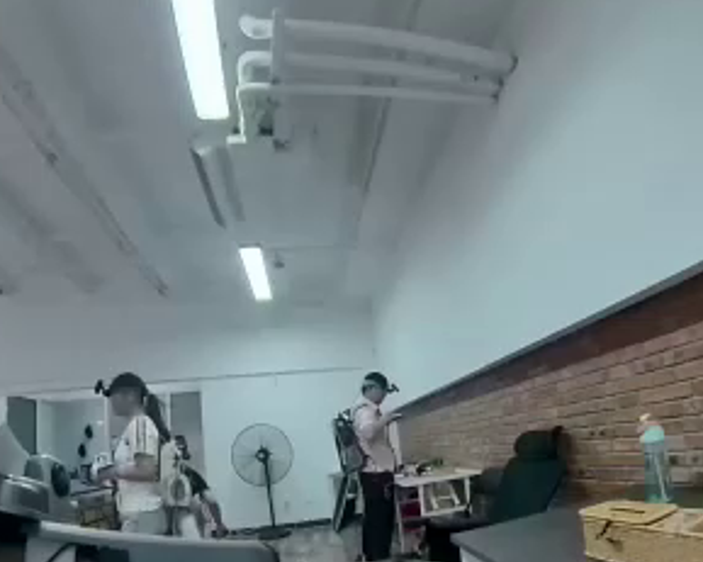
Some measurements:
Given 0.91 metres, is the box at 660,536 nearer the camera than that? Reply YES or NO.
YES.
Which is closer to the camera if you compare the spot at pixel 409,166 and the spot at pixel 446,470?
The spot at pixel 446,470.
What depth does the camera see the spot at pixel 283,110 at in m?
2.69 metres.
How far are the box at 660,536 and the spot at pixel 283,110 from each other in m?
3.01 metres.
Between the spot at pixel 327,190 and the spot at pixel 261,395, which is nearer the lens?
The spot at pixel 327,190.
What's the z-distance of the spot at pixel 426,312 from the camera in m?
3.17 metres.
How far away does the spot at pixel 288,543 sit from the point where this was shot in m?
3.51 metres.
